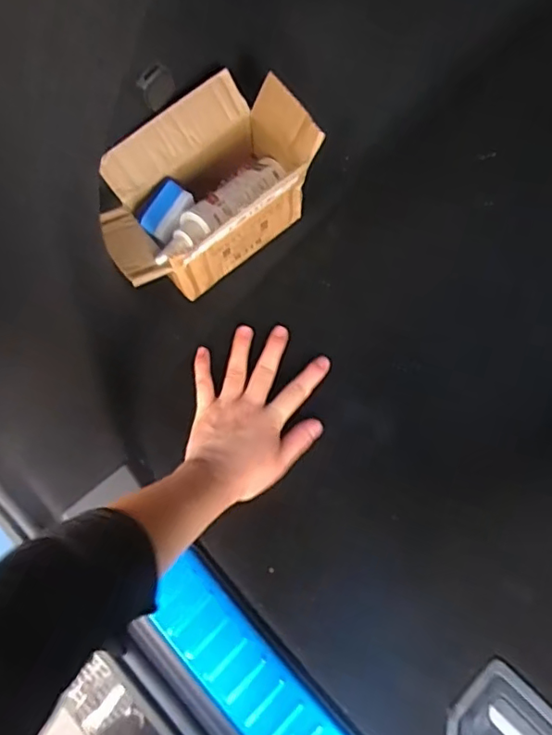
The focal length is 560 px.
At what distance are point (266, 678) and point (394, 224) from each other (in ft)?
1.47

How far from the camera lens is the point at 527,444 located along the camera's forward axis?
554mm

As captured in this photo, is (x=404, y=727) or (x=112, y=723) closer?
(x=404, y=727)

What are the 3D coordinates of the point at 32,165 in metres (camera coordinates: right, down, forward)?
(-0.130, -0.108, 0.300)

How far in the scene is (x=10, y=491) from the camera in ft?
1.60

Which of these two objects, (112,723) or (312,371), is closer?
(312,371)

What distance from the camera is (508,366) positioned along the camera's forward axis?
0.56 m

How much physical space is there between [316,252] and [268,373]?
0.14 m

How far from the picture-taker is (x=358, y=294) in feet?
1.87

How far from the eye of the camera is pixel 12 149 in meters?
0.28

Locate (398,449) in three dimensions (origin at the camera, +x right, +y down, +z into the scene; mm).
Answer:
(120, 80, 552)

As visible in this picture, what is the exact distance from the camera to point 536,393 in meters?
0.56

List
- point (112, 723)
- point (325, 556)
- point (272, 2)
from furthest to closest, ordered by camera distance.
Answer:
point (112, 723), point (325, 556), point (272, 2)

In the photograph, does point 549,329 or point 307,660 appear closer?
point 307,660

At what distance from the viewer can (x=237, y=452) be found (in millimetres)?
506

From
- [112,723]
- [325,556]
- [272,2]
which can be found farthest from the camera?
[112,723]

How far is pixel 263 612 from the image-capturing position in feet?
1.71

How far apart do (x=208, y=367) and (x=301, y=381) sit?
9.3cm

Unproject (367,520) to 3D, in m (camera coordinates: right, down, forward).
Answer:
(0.089, 0.149, 0.547)

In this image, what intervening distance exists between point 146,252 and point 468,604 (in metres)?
0.44

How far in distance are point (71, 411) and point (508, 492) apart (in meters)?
0.42

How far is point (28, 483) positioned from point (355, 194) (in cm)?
41.7

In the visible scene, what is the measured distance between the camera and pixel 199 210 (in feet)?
1.64
